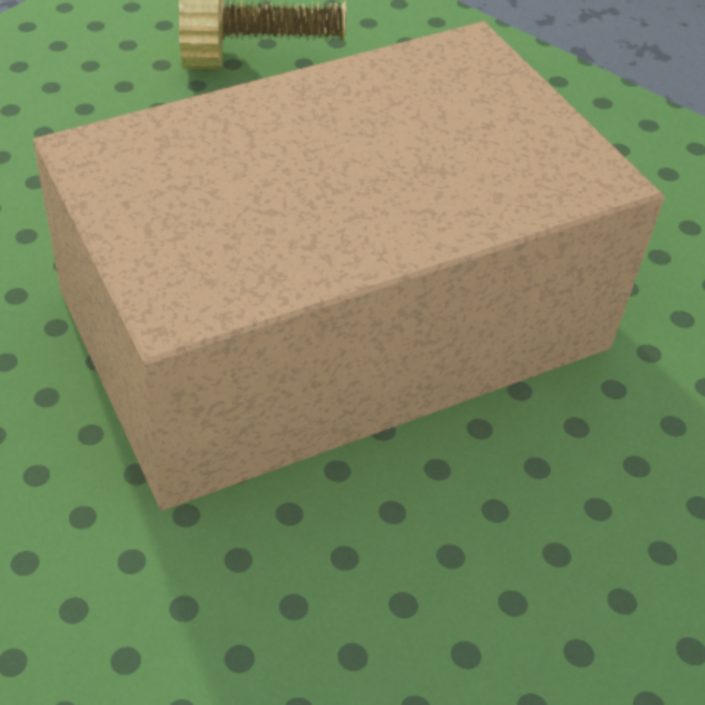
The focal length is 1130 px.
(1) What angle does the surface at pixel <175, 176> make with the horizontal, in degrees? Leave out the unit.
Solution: 0
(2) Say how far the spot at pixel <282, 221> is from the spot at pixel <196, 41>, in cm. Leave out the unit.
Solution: 12
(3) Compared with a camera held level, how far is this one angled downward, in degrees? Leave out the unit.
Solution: 48
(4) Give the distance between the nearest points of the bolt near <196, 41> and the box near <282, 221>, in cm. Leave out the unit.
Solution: 6
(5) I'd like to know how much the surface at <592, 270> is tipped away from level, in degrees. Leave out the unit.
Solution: 90
